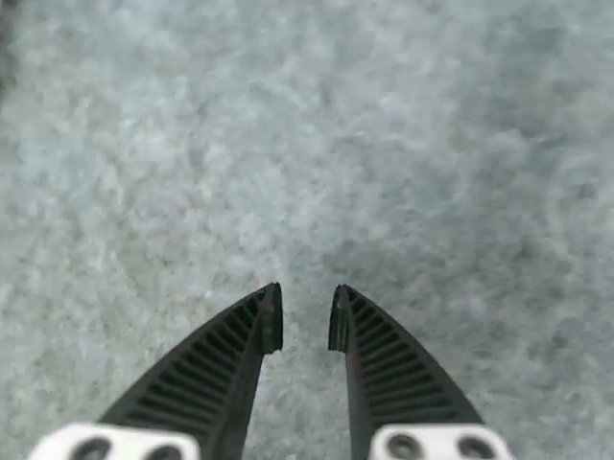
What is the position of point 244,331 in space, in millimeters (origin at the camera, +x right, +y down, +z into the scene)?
(-18, 25, 108)

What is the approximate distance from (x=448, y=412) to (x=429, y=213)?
0.264 feet

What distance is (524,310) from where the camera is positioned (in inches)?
6.19

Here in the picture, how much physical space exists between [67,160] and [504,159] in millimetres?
145

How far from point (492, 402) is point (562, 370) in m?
0.03

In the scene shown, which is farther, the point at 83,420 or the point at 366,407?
the point at 83,420

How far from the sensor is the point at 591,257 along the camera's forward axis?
158 mm

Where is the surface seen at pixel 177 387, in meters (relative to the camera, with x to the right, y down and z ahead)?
(-0.028, 0.031, 0.087)

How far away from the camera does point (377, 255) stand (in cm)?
15.0

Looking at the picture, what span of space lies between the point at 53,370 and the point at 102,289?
3.2 cm

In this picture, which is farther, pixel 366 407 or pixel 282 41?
pixel 282 41

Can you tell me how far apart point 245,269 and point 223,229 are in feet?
0.05

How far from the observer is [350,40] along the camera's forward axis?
14.2 cm

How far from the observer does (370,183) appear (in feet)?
0.48

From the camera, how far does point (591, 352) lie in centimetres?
16.1

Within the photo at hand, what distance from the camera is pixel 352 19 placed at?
0.463 ft

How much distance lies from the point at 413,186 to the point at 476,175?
22mm

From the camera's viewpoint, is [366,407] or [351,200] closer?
[366,407]

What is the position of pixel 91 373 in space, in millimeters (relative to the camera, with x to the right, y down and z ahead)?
(-75, 48, 145)

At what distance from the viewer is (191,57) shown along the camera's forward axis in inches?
5.46

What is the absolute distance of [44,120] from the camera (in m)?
0.14
